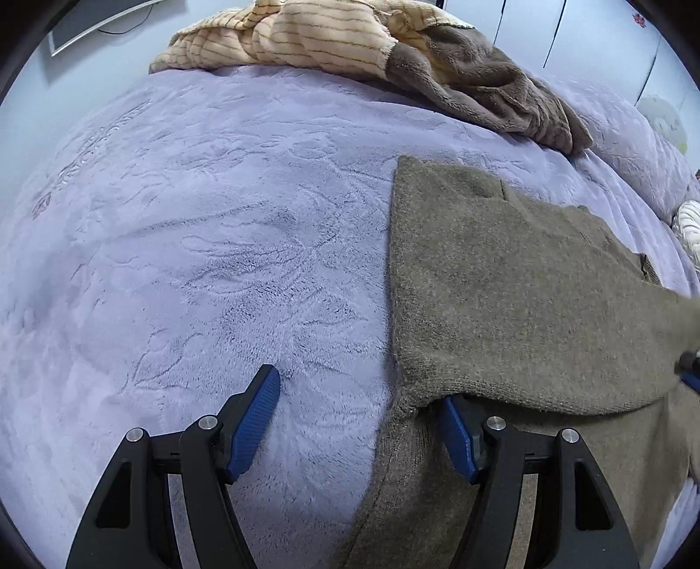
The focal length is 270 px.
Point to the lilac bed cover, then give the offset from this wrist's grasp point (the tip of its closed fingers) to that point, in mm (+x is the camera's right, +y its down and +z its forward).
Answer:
(210,244), offset (-80, -65, 6)

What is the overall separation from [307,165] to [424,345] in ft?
0.46

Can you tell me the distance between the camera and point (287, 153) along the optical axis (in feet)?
0.57

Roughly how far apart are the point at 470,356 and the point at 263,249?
0.12 m

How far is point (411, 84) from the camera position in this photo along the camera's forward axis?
22.4 centimetres

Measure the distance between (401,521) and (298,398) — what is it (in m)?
0.07

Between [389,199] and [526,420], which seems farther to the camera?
[389,199]

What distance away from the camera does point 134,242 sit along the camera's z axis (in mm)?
133

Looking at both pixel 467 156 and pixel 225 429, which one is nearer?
pixel 225 429

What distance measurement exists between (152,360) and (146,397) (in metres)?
0.02

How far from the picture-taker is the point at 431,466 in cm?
9.7

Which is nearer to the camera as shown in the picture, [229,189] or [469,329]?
[469,329]

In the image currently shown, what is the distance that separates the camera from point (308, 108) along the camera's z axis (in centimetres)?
20.9

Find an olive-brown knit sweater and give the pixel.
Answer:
[516, 298]

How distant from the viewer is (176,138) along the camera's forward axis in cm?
18.2

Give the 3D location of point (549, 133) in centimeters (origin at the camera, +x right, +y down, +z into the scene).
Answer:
(28.6, -23.8, 25.5)

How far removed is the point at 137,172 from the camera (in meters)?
0.16

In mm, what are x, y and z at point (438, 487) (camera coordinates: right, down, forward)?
(38, 82, 92)

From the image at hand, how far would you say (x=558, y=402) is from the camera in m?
0.10
